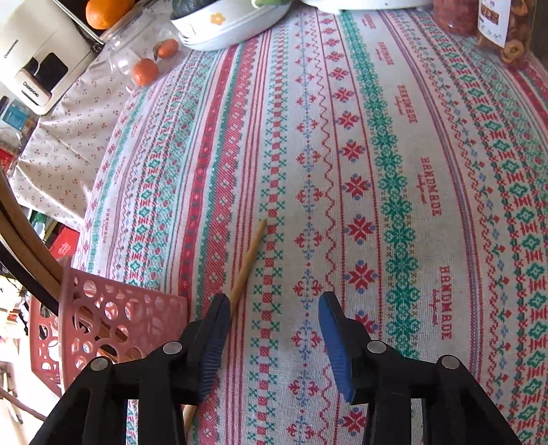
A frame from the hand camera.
> Depth estimate for the spot at [435, 61], please. Report lengths in centimetres. Digits only.
15.8
> For this image, determine the depth of the spot at [249, 286]. Report lengths in centimetres. Digits only.
16.2
> What depth does the camera see the spot at [379, 179] at in centimetres? Digits only.
15.2
> Give me the depth of the spot at [478, 213]. Report lengths in centimetres. Digits only.
11.8
> How far off is the spot at [224, 432] from whoever took this picture in centimetres? Digits only.
13.3
> Measure the straight-line distance from the spot at [435, 61] to the spot at [368, 222]. Report lengths in centimetres. Digits only.
17.5
> Give the 3D distance separating the spot at [478, 213] and the spot at [483, 305]. Report lengths in centimetres. Digits only.
5.6
> I'd like the distance from the camera to the spot at [483, 305]. Report lengths in centimetres. Digits only.
10.2
